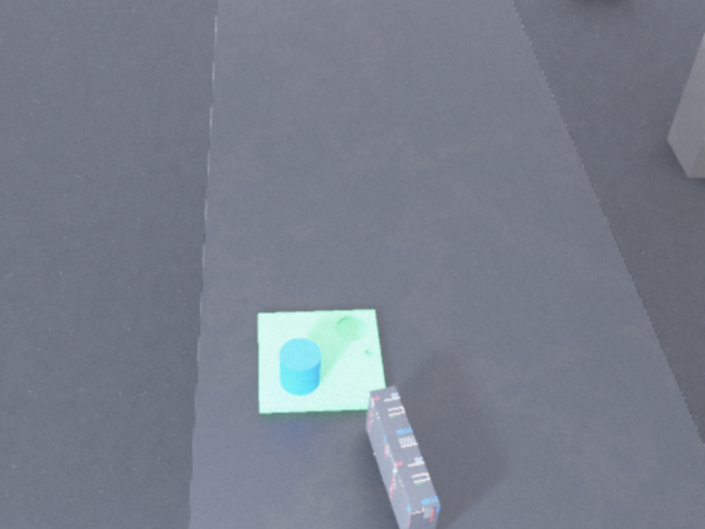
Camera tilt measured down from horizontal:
45 degrees
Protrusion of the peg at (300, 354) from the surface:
50 millimeters
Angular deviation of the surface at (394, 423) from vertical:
90 degrees
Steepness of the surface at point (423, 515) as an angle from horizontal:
90 degrees
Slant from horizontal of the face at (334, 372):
0 degrees
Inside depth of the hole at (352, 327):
7 millimeters
